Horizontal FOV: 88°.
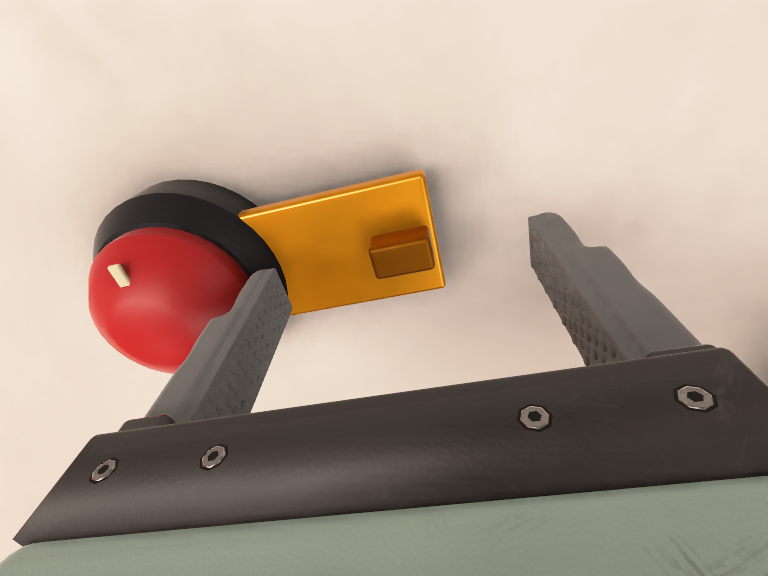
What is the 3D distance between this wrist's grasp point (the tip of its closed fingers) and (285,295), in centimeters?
4.8

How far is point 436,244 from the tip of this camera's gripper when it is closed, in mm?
28

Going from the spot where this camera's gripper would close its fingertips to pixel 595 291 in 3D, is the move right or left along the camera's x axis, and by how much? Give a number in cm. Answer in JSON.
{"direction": "right", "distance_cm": 4.5}

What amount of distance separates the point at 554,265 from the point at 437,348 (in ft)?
0.39

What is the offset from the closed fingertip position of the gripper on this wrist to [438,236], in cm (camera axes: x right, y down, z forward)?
(1.9, -1.6, 3.7)

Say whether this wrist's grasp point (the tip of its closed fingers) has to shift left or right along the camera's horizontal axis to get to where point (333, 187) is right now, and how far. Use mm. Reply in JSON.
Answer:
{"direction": "left", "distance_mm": 29}

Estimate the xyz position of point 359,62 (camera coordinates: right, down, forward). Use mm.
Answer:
(-9, -86, 152)

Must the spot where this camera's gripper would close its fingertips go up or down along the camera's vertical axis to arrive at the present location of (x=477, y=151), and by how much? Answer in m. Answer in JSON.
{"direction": "up", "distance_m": 0.049}

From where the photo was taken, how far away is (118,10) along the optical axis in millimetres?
147

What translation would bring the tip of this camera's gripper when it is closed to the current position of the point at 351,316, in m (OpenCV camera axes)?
(-0.024, 0.024, 0.065)

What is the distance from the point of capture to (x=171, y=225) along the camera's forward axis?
0.16 metres

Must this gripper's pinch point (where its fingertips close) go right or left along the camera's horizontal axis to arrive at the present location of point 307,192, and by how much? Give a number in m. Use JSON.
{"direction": "left", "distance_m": 0.041}

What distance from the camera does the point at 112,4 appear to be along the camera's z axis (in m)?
0.15

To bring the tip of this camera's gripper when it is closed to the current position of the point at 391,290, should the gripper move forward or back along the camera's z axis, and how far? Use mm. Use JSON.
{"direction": "forward", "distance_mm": 33}

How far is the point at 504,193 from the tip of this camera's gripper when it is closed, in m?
0.06

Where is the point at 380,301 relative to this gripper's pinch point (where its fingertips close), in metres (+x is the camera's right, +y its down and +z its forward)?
(-0.008, 0.016, 0.059)

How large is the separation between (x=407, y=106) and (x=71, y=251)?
7.13 inches

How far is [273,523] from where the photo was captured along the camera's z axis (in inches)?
2.10

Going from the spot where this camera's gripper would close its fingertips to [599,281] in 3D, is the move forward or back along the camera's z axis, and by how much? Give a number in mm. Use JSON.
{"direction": "back", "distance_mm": 54}

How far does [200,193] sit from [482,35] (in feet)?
0.42
